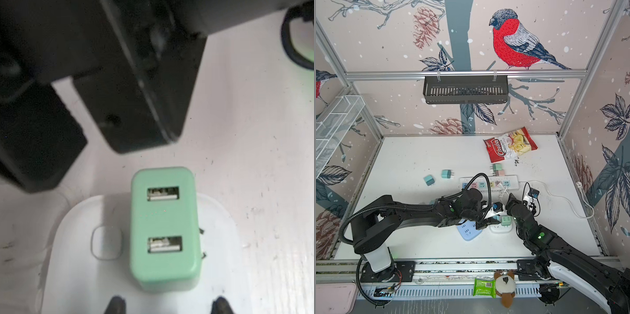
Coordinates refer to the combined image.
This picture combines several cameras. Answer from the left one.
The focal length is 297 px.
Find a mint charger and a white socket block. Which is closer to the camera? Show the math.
Mint charger: at (164, 229), depth ~ 11.0 cm
White socket block: at (225, 248), depth ~ 15.1 cm
Comparison: 11.0 < 15.1
Closer to the camera: mint charger
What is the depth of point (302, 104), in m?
0.227
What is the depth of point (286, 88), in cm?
23.5
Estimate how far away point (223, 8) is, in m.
0.065
